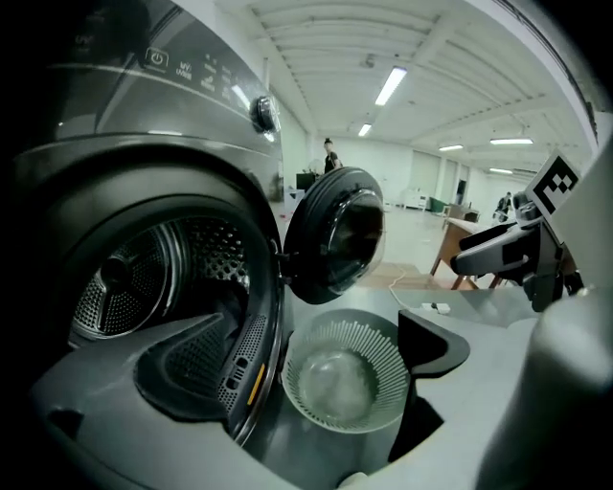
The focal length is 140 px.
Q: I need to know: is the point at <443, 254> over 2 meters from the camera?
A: no
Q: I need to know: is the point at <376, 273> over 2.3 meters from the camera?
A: no
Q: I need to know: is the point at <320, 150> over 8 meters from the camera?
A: no
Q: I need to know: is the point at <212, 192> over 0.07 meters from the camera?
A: yes
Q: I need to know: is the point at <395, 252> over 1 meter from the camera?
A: yes
